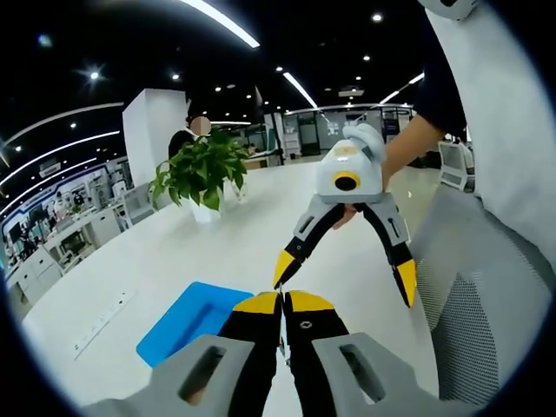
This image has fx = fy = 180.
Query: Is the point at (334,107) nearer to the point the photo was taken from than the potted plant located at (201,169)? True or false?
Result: false
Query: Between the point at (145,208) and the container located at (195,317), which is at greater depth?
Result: point at (145,208)
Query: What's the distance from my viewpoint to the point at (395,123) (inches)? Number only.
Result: 188.6
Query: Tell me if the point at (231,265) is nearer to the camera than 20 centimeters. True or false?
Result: false
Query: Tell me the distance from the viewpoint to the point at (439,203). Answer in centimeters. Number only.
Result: 24.7
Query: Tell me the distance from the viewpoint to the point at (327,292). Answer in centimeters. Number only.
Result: 27.7
